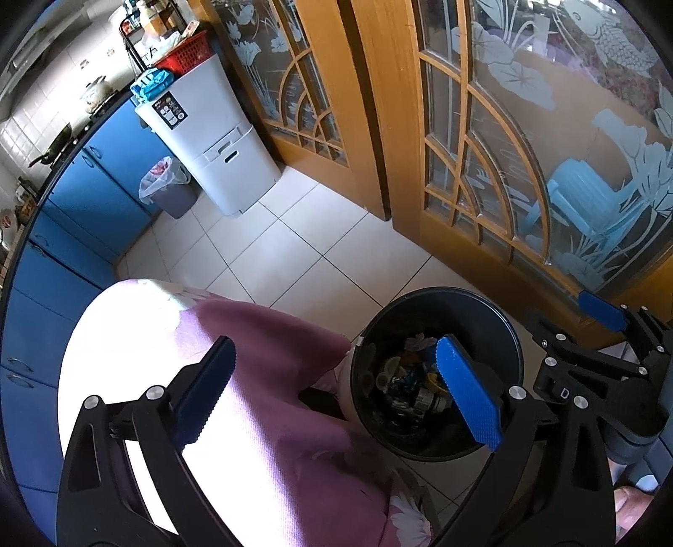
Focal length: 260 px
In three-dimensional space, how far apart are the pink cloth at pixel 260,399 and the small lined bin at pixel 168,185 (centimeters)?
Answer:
My estimate is 135.5cm.
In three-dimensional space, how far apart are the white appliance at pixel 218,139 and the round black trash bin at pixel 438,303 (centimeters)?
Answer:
My estimate is 96.5cm.
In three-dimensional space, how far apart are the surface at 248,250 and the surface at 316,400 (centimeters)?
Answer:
My estimate is 67.2cm.
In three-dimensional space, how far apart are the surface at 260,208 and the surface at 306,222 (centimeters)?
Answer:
My estimate is 26.6cm.
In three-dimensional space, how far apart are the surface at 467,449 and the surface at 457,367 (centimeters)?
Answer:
My estimate is 23.3cm.
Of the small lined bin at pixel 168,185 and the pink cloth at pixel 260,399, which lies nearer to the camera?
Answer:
Going with the pink cloth.
